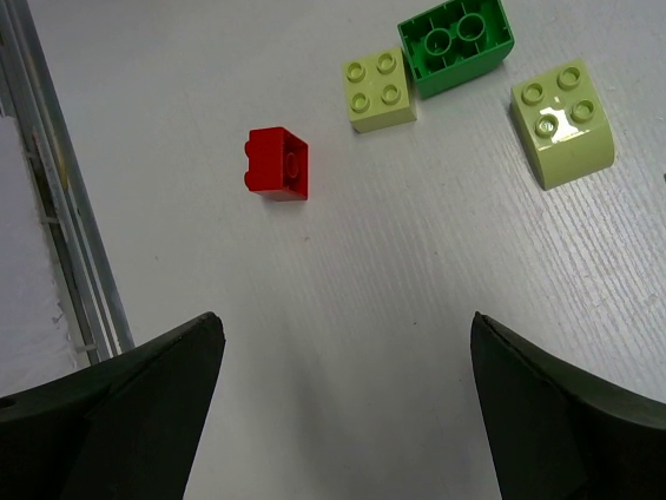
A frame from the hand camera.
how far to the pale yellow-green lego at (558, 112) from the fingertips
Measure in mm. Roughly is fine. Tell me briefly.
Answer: The gap is 137 mm.
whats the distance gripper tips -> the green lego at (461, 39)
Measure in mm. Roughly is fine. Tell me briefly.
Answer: Looks like 151 mm.
